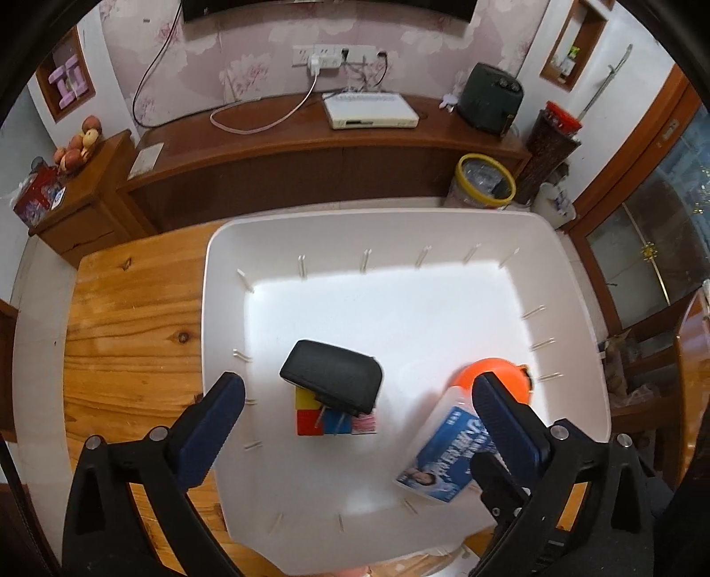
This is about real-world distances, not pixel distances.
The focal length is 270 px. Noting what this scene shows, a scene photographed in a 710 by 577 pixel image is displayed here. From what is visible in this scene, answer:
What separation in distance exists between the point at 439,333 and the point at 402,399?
0.241ft

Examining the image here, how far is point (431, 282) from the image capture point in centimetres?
27.6

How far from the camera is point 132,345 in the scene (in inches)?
8.35

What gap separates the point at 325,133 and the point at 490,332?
83.1 cm

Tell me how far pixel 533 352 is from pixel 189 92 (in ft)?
4.473

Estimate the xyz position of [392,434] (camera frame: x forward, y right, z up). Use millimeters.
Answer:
(214, 32, -119)

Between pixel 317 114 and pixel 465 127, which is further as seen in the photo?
pixel 465 127

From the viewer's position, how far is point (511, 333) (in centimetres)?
26.4

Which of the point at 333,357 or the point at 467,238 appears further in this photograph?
the point at 467,238

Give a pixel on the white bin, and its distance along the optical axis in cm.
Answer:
[213, 311], 16.5 cm

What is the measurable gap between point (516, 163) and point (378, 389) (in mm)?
1299

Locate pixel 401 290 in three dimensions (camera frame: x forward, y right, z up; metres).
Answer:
(0.269, 0.046, 0.007)

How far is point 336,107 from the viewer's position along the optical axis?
0.807 meters

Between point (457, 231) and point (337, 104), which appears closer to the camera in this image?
point (457, 231)

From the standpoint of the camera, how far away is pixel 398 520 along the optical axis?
15.5cm

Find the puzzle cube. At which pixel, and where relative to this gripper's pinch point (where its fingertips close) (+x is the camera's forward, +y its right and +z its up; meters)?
[311, 422], offset (0.033, -0.029, -0.047)

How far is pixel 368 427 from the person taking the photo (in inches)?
6.51

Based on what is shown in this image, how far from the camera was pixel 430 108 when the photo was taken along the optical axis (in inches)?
37.99

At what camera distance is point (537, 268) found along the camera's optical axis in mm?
244
